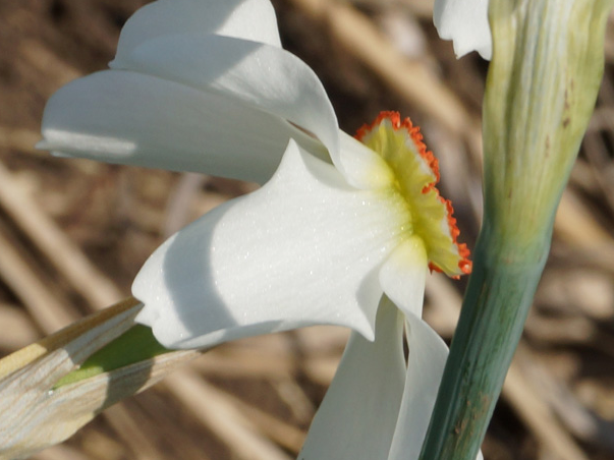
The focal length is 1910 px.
**Question:** wondering how long the yellow corona center at (420, 190) is
(Unit: metres) Tell me briefly.
**Answer:** The estimated length of the yellow corona center at (420, 190) is 0.017 metres.

**Question:** What's the range from the camera to the yellow corona center at (420, 190)? (Unit: metres) Tell me briefly.
**Answer:** From the lens, the yellow corona center at (420, 190) is about 0.181 metres away.

